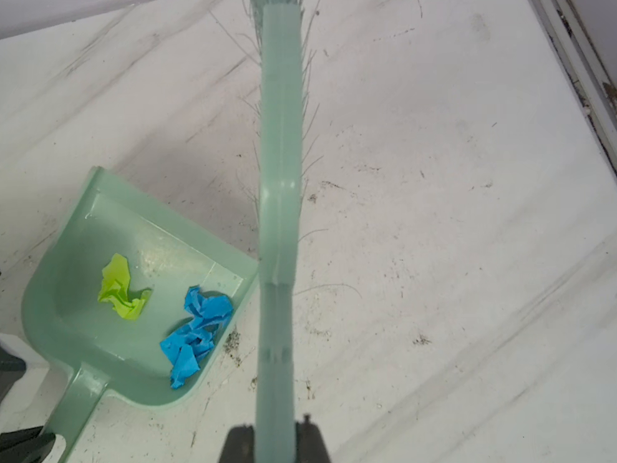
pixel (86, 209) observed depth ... 323 mm
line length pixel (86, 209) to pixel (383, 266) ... 251 mm
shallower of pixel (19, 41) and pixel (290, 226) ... Pixel (290, 226)
